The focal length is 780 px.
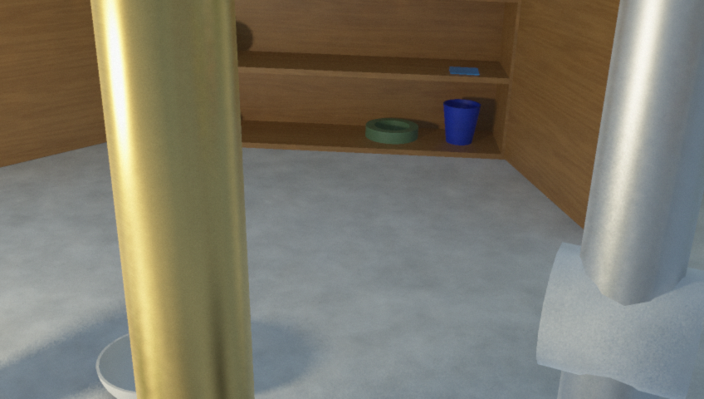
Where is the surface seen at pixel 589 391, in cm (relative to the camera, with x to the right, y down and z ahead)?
(18.7, 15.1, 61.9)

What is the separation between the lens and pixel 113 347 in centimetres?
84.9

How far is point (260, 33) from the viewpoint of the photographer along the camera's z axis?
1.695 metres

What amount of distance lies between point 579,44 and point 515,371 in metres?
0.606

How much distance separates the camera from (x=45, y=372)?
0.865 m

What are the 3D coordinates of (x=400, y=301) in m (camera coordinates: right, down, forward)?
(0.064, 0.135, 1.041)

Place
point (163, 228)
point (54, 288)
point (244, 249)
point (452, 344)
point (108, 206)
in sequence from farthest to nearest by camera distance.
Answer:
point (108, 206) → point (54, 288) → point (452, 344) → point (244, 249) → point (163, 228)

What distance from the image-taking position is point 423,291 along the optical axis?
1.068m

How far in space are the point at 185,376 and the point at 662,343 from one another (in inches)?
13.72

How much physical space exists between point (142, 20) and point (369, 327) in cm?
68.2

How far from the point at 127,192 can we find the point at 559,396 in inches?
16.85

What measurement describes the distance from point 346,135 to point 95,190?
554 millimetres

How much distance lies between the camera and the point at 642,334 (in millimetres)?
574

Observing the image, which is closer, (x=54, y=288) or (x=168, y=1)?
(x=168, y=1)

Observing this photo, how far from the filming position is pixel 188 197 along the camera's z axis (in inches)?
15.05

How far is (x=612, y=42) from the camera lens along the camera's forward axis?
1.164m

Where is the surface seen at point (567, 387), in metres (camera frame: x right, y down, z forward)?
(0.176, 0.153, 0.639)

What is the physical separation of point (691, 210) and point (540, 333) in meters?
0.143

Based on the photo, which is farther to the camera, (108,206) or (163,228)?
(108,206)

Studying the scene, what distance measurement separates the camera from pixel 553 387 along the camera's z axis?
2.855 ft

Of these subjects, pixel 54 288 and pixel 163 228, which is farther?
pixel 54 288

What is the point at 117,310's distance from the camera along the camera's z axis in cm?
99.4

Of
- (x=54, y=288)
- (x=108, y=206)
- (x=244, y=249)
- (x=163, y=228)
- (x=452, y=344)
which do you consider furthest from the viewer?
(x=108, y=206)
